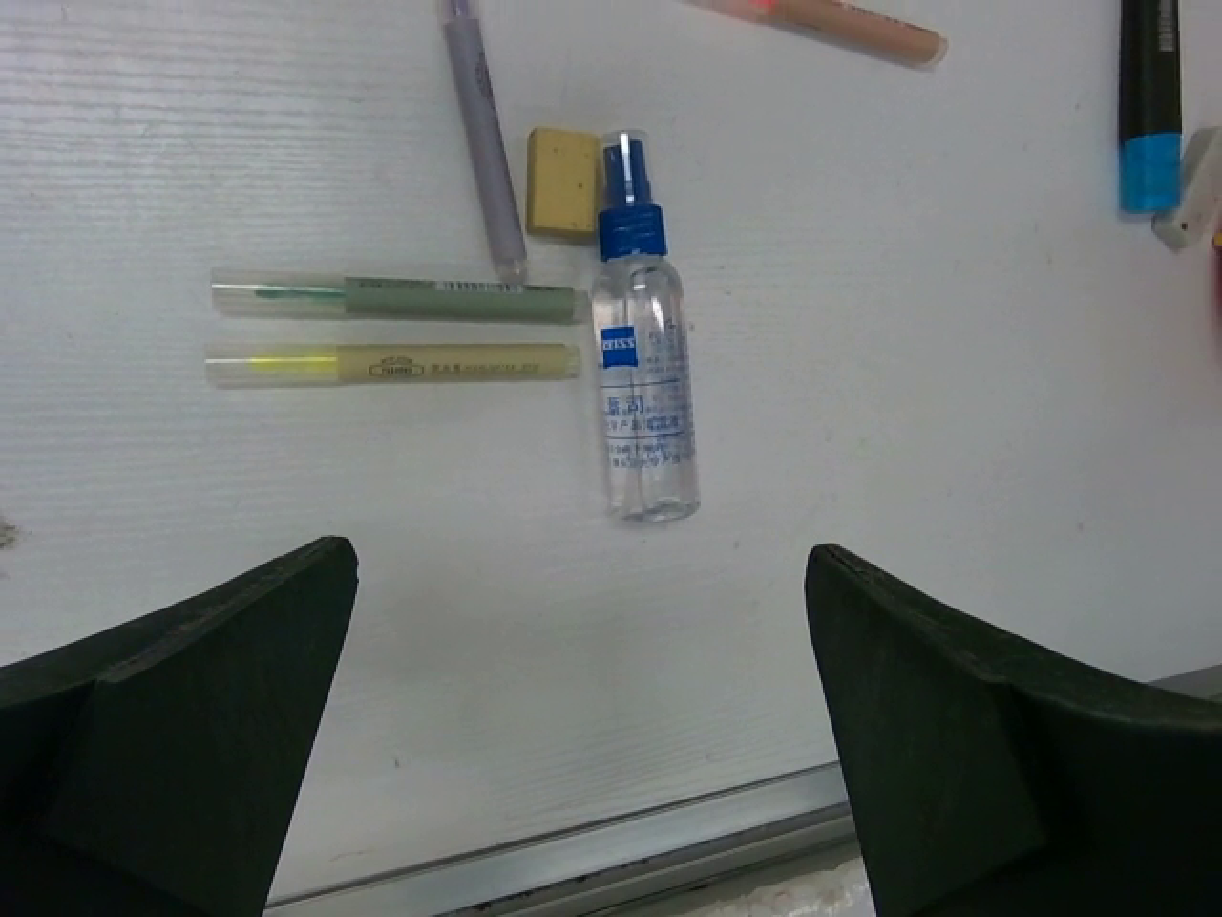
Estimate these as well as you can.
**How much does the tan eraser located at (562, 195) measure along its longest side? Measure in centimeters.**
3.4 centimeters.

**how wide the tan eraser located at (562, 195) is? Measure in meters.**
0.023 meters.

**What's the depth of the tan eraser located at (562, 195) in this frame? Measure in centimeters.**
24.8 centimeters.

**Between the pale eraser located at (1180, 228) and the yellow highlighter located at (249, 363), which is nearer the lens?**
The yellow highlighter.

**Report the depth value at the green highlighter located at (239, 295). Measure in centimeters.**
22.8 centimeters.

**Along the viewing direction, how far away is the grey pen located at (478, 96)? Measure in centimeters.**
23.8 centimeters.

